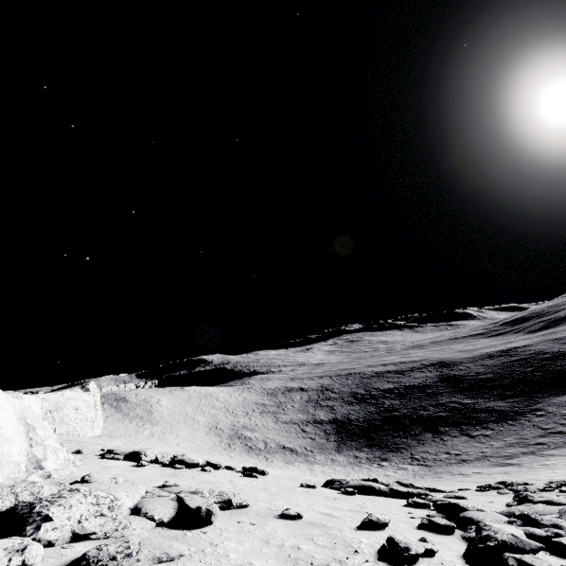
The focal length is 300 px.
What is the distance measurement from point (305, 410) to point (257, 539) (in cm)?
7291

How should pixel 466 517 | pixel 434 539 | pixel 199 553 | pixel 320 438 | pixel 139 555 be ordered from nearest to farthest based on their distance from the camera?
pixel 139 555 → pixel 199 553 → pixel 434 539 → pixel 466 517 → pixel 320 438

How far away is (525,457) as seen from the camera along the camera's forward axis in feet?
97.9

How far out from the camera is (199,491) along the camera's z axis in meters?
6.40

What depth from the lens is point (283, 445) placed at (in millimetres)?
54057

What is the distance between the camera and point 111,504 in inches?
189

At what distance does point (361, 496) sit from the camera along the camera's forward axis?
33.6ft

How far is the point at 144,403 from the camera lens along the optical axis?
65.6 meters

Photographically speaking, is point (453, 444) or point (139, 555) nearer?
point (139, 555)

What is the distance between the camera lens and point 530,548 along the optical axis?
396 centimetres

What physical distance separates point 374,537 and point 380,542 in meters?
0.33

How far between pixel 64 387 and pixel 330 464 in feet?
139

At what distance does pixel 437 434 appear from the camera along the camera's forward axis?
1814 inches

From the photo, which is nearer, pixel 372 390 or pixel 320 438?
pixel 320 438

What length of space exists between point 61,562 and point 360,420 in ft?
216

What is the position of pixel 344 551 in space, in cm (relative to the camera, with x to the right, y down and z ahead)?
(87, 381, 422)

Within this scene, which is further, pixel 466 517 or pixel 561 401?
pixel 561 401

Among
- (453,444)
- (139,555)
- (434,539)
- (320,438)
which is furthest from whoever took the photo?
(320,438)

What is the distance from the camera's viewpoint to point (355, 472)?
128ft

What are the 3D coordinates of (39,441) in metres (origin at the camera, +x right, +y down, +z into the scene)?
(-7.11, 4.68, 8.84)

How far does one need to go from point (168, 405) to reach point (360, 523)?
2795 inches

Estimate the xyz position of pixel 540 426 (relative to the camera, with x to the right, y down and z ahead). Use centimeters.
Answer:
(3237, 1824, 3761)

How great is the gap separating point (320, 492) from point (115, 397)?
235 feet
